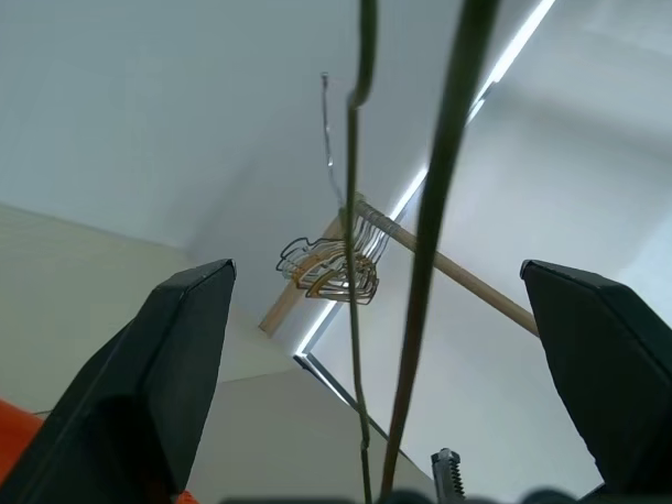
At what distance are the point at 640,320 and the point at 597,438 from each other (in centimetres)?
2.3

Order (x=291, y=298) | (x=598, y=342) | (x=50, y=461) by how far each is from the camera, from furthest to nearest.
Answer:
(x=291, y=298) > (x=598, y=342) > (x=50, y=461)

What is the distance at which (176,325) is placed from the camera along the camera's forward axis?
2.73 inches

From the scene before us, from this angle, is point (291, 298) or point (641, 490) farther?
point (291, 298)

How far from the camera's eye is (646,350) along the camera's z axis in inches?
2.57

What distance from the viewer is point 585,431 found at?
80 millimetres

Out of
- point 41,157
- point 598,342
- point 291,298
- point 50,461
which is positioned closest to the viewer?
point 50,461

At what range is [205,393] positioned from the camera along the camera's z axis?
0.08m

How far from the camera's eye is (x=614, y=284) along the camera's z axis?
0.261 feet

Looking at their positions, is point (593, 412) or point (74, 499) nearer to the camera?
point (74, 499)

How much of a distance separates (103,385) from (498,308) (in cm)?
79.8

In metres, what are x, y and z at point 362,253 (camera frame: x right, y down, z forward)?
(0.055, 0.002, 0.894)

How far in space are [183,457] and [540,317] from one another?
80mm

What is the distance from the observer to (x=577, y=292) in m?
0.08

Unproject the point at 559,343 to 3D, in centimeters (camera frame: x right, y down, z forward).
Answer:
(4.7, 1.9, 9.0)

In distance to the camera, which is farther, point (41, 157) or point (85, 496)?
point (41, 157)

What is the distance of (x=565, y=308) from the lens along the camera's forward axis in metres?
0.09

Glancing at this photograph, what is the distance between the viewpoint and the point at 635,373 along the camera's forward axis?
0.07 meters

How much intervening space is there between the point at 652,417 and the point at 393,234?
0.81 meters

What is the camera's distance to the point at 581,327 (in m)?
0.08

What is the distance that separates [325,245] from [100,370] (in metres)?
0.79

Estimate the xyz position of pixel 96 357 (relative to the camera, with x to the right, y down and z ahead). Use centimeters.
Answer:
(-3.6, 1.6, 6.5)

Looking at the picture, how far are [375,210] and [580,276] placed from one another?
2.654 ft
